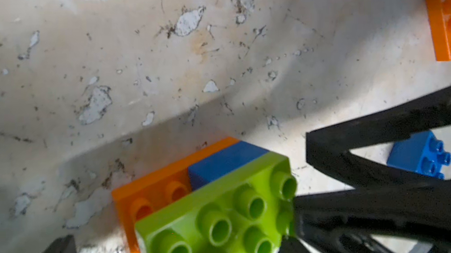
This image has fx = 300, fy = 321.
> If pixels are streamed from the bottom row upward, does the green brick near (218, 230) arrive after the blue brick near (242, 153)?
no
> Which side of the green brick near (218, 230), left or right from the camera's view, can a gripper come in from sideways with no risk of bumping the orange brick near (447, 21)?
left
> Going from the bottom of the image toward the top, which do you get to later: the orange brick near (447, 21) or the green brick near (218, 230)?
the orange brick
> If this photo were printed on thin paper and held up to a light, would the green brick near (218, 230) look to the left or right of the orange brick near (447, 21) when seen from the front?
left
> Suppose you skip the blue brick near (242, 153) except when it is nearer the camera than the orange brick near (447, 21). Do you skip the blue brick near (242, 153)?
no
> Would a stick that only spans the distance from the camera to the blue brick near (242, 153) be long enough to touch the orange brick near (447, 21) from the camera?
no
